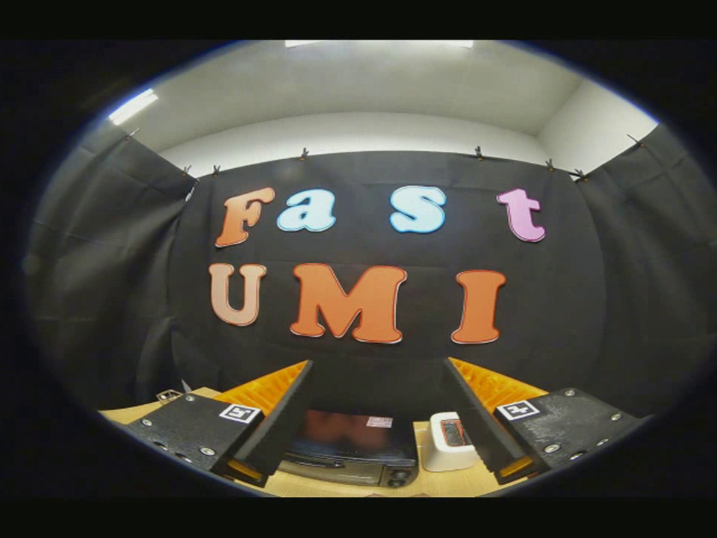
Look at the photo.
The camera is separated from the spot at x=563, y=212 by 76 cm.
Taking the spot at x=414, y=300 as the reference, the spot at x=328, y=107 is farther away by 118 cm.
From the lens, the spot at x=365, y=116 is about 198 cm away.
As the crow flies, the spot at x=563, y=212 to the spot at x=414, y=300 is 81 cm.
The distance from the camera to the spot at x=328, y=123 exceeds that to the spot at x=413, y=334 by 122 cm.
